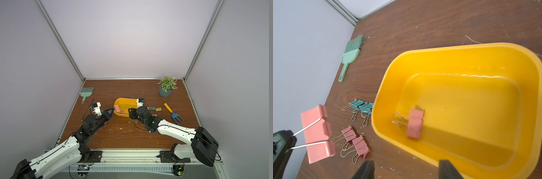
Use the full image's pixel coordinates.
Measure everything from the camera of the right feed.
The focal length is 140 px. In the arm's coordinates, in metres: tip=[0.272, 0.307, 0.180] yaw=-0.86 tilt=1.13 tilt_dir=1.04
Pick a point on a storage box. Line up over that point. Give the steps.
Storage box: pixel (538, 98)
Spot straight below the gripper: (462, 177)
Offset right in the picture ≈ 0.107 m
Offset up in the picture ≈ 0.062 m
Picture right, in the arm's axes = (cos(yaw), sin(yaw)) = (cos(-0.86), sin(-0.86)) = (0.652, -0.758)
Picture up, in the arm's axes = (-sin(yaw), cos(yaw)) = (0.758, 0.652)
Move = offset right × picture right + offset up × picture up = 0.107 × (0.652, -0.758) + 0.062 × (0.758, 0.652) = (0.117, -0.041) m
Target = tip + move = (0.272, 0.307) + (0.117, -0.041) = (0.389, 0.266) m
Length of the move = √(0.117² + (-0.041)²) = 0.124 m
Lined up to begin with (within 0.02 m)? 0.124 ≥ 0.02, so no
